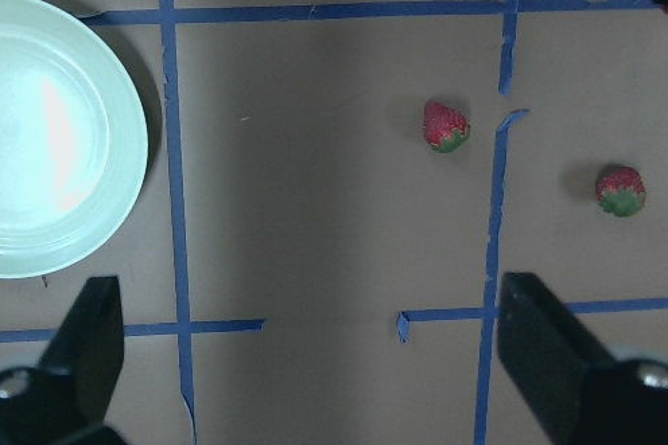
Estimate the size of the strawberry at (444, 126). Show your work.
Actual span ≈ 3.0 cm
Edge pixels: (436, 151), (450, 109)
Apparent span = √((450 − 436)² + (151 − 109)²) = 44 px
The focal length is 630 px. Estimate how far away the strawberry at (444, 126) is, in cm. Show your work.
Depth = focal length × actual span / apparent span = 630 × 3.0 / 44 = 43.0 cm
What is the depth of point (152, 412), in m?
0.50
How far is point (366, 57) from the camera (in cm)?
44.2
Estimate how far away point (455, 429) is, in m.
0.52
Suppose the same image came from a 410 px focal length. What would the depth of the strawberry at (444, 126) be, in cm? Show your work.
Depth = focal length × actual span / apparent span = 410 × 3.0 / 44 = 28.0 cm
